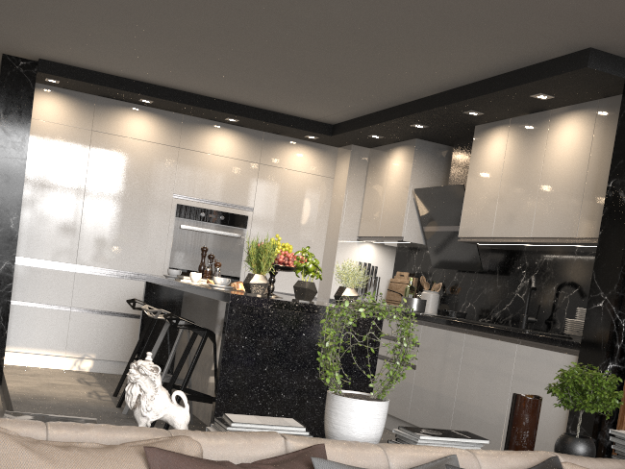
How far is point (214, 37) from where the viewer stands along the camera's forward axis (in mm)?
5313

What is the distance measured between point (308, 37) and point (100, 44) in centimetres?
167

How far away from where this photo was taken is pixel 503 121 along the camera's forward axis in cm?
588

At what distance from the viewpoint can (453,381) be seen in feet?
18.2

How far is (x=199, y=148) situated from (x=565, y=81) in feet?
12.0

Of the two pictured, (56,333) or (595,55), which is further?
(56,333)

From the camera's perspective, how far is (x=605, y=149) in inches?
192

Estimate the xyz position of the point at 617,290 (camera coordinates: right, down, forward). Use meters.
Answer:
(1.56, 0.29, 4.28)

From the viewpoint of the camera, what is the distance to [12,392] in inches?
222

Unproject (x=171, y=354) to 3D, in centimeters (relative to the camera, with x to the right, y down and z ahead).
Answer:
(-87, 74, 516)

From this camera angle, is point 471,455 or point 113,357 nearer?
point 471,455

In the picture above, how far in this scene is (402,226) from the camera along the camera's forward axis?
6981 millimetres

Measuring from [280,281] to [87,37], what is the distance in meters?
2.91

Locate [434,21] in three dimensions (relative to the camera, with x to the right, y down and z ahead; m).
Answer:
(0.61, -1.05, 4.41)

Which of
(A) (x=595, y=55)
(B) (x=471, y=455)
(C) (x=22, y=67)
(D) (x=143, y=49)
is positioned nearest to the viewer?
(B) (x=471, y=455)

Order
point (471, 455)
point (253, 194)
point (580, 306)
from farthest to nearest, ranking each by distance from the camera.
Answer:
point (253, 194) > point (580, 306) > point (471, 455)

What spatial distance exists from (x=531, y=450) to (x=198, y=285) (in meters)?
2.55

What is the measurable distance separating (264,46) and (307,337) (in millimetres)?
1900

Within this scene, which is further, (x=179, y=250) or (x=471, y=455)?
(x=179, y=250)

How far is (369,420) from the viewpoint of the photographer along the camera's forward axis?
272cm

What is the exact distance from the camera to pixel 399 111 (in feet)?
20.8

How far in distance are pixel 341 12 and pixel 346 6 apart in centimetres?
10

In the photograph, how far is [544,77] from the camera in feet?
15.6
